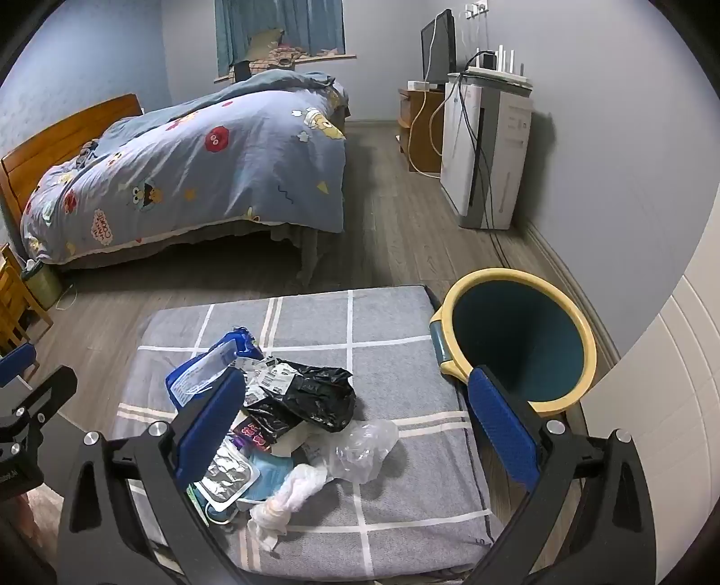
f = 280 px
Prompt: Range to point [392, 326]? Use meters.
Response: 0.398 metres.

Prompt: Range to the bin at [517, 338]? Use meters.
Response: 0.475 metres.

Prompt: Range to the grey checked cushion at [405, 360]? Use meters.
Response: 0.356 metres.

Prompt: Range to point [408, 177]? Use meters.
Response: 1.437 metres.

